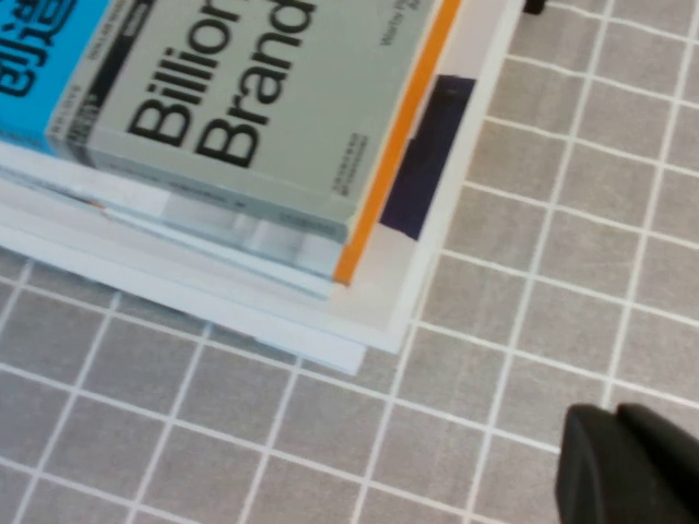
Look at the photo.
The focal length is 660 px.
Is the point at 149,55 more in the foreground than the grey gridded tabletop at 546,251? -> yes
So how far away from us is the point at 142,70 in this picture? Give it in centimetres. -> 26.0 centimetres
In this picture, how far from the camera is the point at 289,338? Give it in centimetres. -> 28.0 centimetres
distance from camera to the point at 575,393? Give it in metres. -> 0.319 metres
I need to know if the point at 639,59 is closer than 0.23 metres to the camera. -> no
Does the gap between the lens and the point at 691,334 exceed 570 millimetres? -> no
